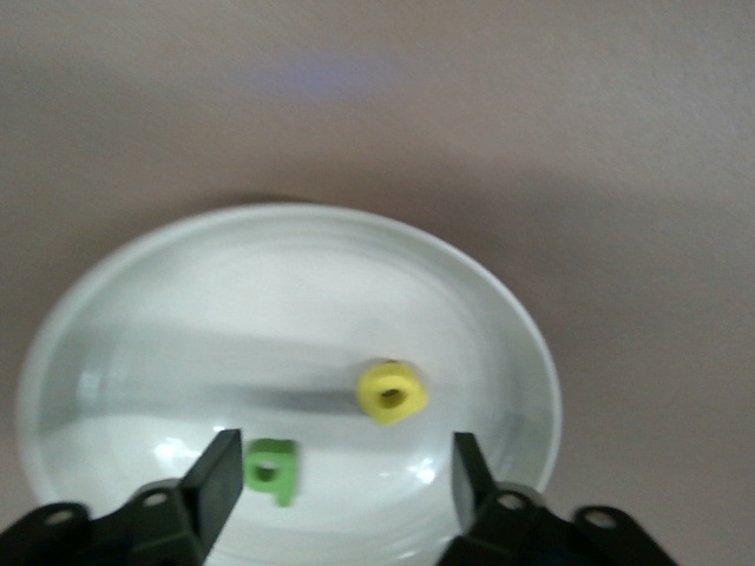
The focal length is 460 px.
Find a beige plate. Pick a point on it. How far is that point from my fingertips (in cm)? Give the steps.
Where the fingertips would meet: at (350, 450), depth ≈ 16.4 cm
Beige plate: at (509, 320), depth ≈ 16.6 cm
Ahead = object depth - fingertip depth = 16.6 - 16.4 = 0.2 cm
Right of the fingertips ≈ 5.7 cm
Down from the fingertips ≈ -4.7 cm
Total distance = √(ahead² + right² + down²) = √(0.2² + 5.7² + (-4.7)²) = 7.4 cm
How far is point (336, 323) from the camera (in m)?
0.177
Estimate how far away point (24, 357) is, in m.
0.176
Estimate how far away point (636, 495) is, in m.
0.234
